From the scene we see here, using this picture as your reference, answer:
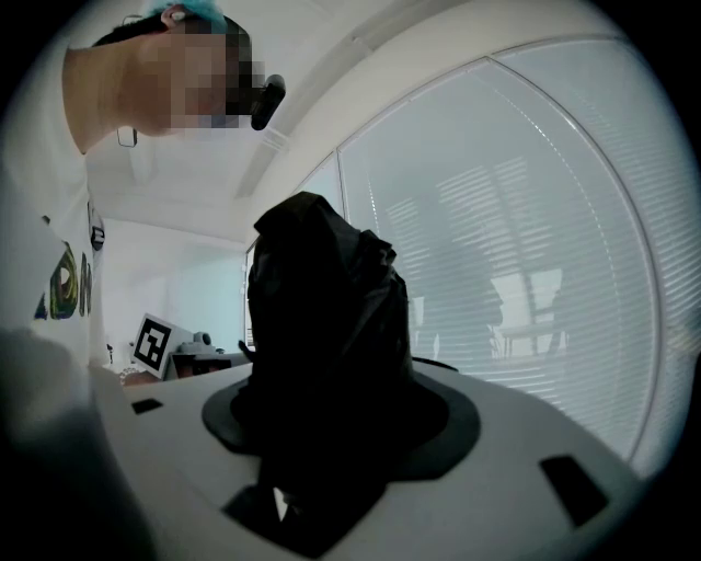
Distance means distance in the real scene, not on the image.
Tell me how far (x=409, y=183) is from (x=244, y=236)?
9.465 ft

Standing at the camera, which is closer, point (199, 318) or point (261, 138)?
point (261, 138)

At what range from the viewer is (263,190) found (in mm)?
2119

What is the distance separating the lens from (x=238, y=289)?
233.7 cm

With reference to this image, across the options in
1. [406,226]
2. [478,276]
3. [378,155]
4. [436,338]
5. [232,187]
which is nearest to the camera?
[478,276]

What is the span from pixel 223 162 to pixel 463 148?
277.9cm

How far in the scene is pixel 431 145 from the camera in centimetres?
54.3

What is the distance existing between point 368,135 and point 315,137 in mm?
761

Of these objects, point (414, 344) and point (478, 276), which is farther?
point (414, 344)

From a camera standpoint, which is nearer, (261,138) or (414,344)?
(414,344)

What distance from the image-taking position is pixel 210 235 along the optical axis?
2209mm

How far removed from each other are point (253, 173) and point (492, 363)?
10.461 feet

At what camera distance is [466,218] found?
461 millimetres

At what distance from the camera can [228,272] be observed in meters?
2.301

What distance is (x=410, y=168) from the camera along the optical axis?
2.011ft

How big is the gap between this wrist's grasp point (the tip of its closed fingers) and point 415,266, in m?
0.541

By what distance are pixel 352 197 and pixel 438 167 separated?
0.462m

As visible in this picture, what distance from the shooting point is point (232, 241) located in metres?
2.461

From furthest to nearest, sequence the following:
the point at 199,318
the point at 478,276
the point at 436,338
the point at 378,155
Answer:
the point at 199,318 → the point at 378,155 → the point at 436,338 → the point at 478,276

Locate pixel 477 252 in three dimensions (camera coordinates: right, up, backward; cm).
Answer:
(39.3, 8.2, -43.5)

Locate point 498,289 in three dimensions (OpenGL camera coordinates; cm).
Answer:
(43.2, -3.1, -38.3)

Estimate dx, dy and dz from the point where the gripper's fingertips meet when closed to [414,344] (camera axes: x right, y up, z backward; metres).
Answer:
(0.239, -0.183, -0.443)

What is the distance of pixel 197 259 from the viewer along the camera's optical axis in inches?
78.55

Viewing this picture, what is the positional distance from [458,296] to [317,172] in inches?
50.17

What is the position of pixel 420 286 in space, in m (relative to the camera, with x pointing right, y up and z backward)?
(0.249, -0.026, -0.560)

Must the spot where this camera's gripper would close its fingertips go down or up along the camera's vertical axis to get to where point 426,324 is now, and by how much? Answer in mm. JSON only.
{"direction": "down", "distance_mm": 105}

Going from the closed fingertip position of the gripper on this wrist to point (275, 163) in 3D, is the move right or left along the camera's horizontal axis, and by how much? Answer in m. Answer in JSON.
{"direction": "left", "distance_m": 1.021}
